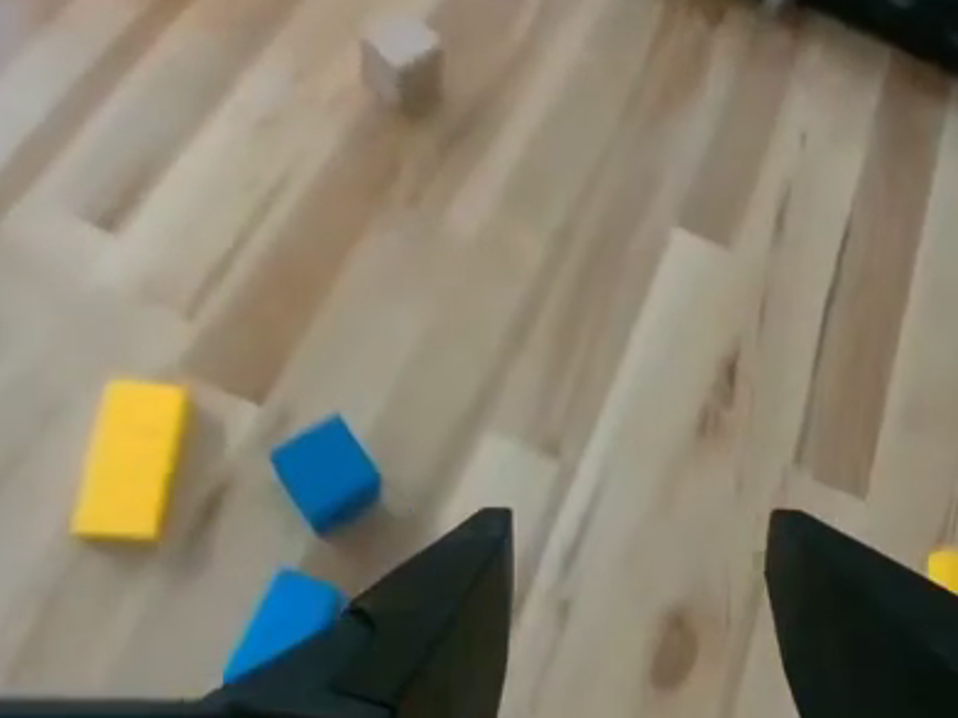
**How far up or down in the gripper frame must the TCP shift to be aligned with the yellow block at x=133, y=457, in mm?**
Move the gripper 61 mm down.

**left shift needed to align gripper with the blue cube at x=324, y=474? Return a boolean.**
true

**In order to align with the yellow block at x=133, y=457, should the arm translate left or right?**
I'm going with left.

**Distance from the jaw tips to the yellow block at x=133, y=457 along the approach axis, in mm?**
Roughly 174 mm ahead of the tips.

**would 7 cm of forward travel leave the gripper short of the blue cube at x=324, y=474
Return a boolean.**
true

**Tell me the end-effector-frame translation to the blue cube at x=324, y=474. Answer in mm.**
Go 106 mm left, 67 mm down and 172 mm forward.

